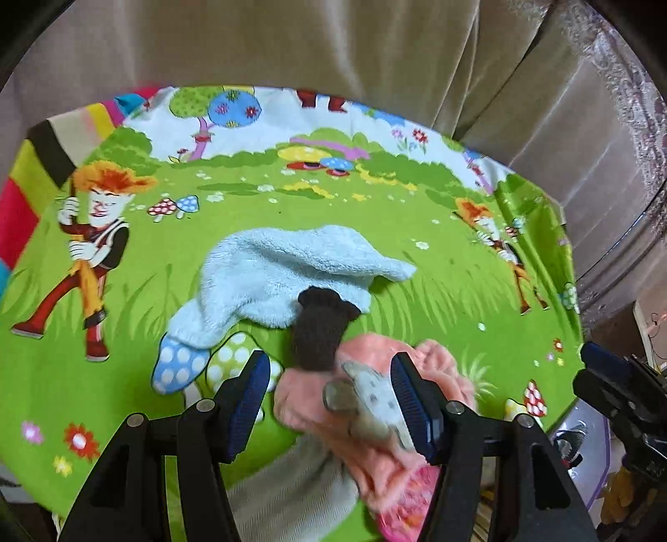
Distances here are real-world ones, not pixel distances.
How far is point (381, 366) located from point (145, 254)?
9.31 inches

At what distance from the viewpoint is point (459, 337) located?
0.244m

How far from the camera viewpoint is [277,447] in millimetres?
148

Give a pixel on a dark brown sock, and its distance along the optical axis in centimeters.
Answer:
(319, 333), 16.3 centimeters

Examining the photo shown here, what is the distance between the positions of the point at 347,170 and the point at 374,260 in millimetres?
223

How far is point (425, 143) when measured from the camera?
48.5 centimetres

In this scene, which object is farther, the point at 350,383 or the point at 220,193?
the point at 220,193

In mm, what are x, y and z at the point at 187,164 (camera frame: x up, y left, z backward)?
(174, 199, -293)

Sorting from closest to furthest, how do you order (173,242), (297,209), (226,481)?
1. (226,481)
2. (173,242)
3. (297,209)

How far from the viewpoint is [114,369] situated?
0.462 feet

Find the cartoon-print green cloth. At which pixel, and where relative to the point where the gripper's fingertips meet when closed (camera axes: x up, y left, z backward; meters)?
(437, 292), offset (0.030, -0.123, -0.140)

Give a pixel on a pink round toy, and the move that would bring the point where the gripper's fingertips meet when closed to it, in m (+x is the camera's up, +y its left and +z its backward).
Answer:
(410, 498), offset (-0.109, -0.057, 0.005)

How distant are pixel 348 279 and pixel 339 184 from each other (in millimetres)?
179

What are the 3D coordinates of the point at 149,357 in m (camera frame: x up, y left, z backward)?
(-0.053, 0.137, -0.157)

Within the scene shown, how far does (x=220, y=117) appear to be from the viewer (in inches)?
14.31

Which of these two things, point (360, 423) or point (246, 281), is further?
point (246, 281)

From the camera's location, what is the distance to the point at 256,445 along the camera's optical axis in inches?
5.76

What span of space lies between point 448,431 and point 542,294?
45.3 cm

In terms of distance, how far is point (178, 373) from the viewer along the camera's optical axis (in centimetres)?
15.9

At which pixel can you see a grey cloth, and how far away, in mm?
(292, 492), 117 mm

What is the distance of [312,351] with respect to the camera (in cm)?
16.0

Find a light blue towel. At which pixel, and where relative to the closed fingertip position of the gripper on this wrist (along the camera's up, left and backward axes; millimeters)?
(292, 271), offset (48, 29, -73)
